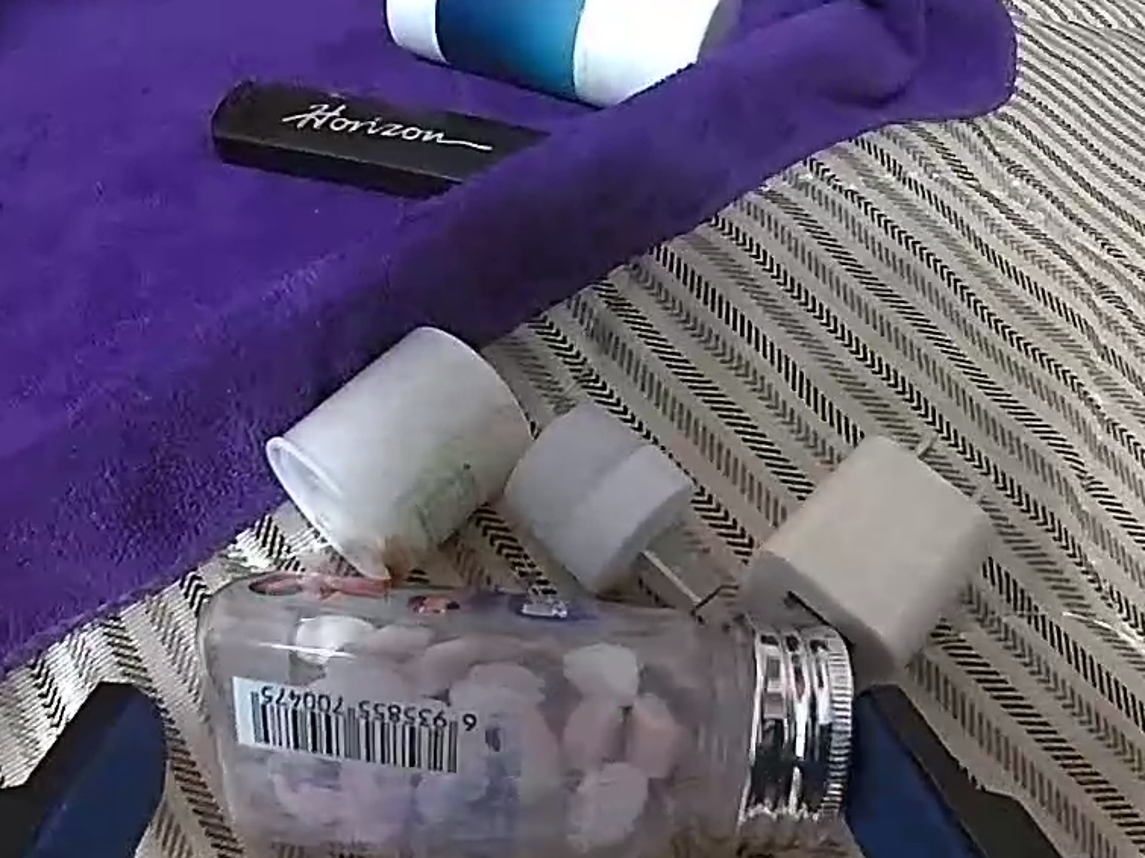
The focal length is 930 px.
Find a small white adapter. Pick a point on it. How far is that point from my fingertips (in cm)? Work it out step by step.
Where the fingertips would meet: pixel (499, 685), depth ~ 13.1 cm
Small white adapter: pixel (607, 507), depth ~ 13.2 cm
Forward = object depth - fingertip depth = 13.2 - 13.1 = 0.1 cm
Right of the fingertips ~ 1.5 cm
Down from the fingertips ~ -2.6 cm
Total distance = sqrt(forward**2 + right**2 + down**2) = sqrt(0.1**2 + 1.5**2 + (-2.6)**2) = 3.0 cm
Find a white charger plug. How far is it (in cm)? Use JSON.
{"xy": [872, 567], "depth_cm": 11.8}
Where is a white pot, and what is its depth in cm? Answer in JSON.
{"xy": [402, 446], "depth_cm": 13.2}
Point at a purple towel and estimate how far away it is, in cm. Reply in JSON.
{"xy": [31, 332], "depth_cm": 17.5}
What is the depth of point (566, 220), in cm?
15.3
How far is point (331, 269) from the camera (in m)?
0.134
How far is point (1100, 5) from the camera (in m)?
0.246
